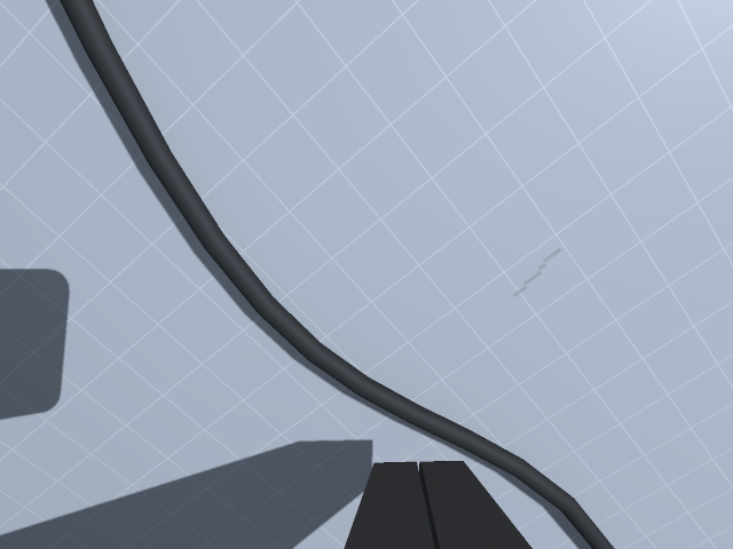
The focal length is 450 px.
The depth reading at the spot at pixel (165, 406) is 8.9 cm.
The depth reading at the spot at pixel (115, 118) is 7.0 cm.
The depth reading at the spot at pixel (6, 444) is 9.1 cm.
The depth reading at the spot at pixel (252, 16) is 6.6 cm.
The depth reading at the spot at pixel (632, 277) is 8.2 cm.
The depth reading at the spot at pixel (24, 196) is 7.4 cm.
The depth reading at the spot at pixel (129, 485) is 9.6 cm.
